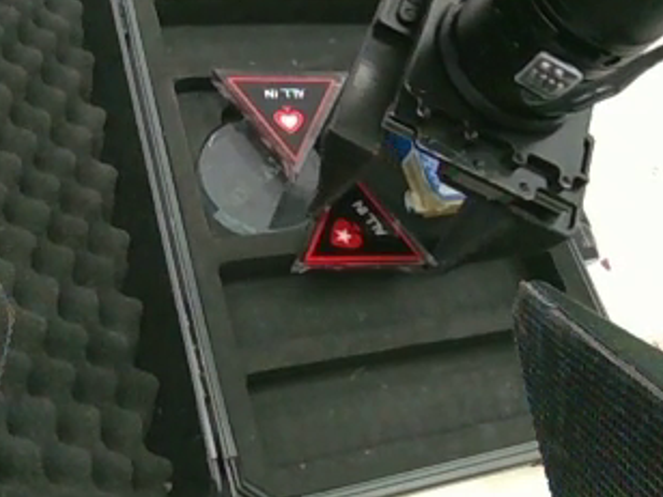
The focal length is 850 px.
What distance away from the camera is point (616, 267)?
0.520 m

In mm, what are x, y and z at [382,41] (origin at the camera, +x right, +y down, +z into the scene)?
(20, -83, 335)

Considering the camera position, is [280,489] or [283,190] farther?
[283,190]

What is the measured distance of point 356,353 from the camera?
37.5cm

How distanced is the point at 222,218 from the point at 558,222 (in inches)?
5.95

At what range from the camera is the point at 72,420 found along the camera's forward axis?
0.290 metres

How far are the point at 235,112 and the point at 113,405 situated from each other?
16.6 cm

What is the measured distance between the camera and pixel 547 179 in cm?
32.1

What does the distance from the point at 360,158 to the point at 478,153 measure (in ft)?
0.147

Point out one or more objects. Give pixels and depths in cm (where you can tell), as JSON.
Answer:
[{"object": "clear disc", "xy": [227, 179]}, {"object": "tray", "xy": [399, 377], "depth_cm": 39.7}]

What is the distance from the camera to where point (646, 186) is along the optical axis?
0.563 m

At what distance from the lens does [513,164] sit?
31.4cm

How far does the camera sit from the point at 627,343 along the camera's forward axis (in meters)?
0.115

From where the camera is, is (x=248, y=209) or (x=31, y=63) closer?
(x=31, y=63)

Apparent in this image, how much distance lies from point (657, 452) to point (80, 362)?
0.248 meters

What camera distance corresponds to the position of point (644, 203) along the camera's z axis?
55.6 centimetres

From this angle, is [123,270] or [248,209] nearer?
[123,270]

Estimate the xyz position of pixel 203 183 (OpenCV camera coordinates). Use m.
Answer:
(-0.060, -0.031, 0.393)
